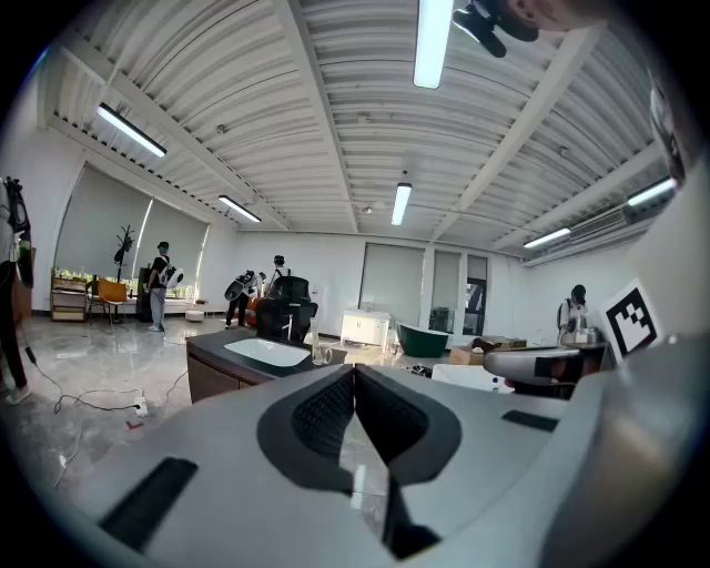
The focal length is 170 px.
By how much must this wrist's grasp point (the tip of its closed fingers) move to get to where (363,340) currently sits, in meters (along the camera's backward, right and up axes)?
(-3.529, 0.178, -1.228)

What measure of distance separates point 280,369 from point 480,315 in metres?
5.083

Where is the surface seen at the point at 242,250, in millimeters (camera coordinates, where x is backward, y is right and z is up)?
(-4498, -3430, 1005)

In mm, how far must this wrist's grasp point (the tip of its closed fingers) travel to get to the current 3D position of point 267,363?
745

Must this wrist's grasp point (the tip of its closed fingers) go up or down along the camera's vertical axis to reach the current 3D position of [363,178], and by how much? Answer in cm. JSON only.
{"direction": "up", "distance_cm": 168.4}

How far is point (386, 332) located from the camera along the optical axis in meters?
3.561

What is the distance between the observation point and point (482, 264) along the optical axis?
4.013 meters

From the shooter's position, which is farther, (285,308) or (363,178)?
(363,178)

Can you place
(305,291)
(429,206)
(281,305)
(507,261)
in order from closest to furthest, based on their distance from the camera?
(281,305), (305,291), (429,206), (507,261)

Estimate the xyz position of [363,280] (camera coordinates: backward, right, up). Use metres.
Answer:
(-4.321, 0.215, 0.077)

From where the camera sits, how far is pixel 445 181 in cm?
209.1

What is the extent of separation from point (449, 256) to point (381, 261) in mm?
1892

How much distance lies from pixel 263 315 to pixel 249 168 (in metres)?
2.584

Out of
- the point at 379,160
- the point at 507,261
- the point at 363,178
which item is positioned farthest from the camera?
the point at 507,261

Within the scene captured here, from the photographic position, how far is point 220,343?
0.730 metres

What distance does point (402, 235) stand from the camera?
412.8cm

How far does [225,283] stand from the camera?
427.5cm

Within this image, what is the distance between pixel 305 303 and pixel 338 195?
2.431 metres

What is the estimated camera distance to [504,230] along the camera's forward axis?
9.617 feet

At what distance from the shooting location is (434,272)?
4165mm

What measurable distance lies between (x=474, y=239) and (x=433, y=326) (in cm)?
254.4

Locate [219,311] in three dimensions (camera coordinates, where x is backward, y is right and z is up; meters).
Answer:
(-4.124, -4.016, -0.833)

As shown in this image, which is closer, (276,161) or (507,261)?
(276,161)

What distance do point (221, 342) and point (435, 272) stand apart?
4.491m

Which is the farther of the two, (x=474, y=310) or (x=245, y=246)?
(x=245, y=246)

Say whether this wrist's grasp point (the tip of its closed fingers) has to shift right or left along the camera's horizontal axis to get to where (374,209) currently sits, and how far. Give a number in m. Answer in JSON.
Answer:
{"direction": "right", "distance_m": 0.316}

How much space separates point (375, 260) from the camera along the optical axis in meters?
4.328
